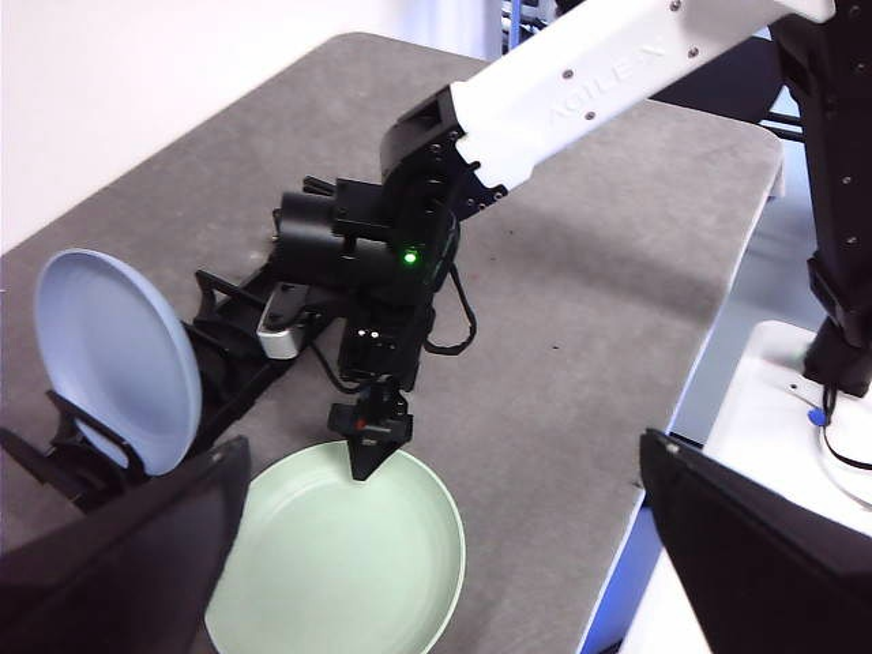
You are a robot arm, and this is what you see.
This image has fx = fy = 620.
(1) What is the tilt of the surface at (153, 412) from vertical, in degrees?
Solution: 30
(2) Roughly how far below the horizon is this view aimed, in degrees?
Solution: 49
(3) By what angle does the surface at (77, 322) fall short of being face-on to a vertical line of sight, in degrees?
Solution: 68
